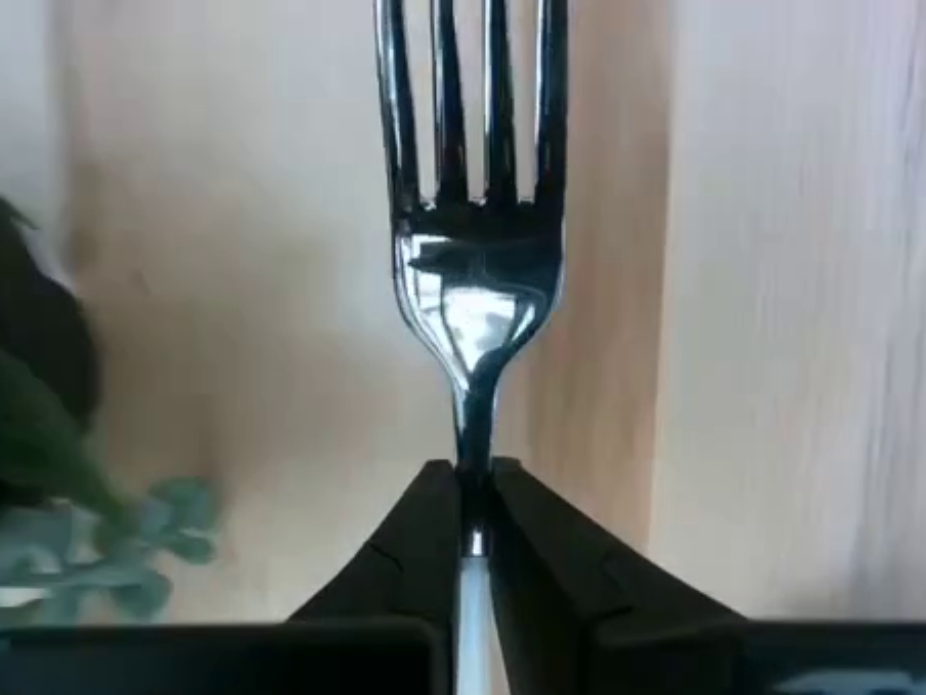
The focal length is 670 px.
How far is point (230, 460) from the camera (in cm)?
15.3
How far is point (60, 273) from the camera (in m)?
0.151
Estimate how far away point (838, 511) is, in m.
0.140
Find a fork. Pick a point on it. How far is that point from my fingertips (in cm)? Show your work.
Where the fingertips would meet: at (471, 492), depth ≈ 11.0 cm
Fork: at (478, 247), depth ≈ 9.5 cm
Forward = object depth − fingertip depth = 9.5 − 11.0 = -1.5 cm
Right of the fingertips ≈ 0.0 cm
Down from the fingertips ≈ -3.8 cm
Total distance = √(forward² + right² + down²) = √((-1.5)² + 0.0² + (-3.8)²) = 4.1 cm
